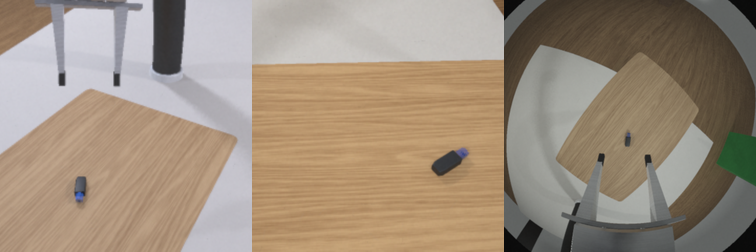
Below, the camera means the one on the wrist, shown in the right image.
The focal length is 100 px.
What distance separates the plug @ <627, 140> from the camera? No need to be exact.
Close to 36 centimeters.
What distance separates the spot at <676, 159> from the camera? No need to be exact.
Close to 42 centimeters.
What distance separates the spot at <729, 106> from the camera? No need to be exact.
Close to 130 centimeters.
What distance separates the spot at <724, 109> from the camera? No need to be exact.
Close to 128 centimeters.
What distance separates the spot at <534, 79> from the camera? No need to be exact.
Close to 29 centimeters.
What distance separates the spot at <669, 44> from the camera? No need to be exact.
Close to 103 centimeters.
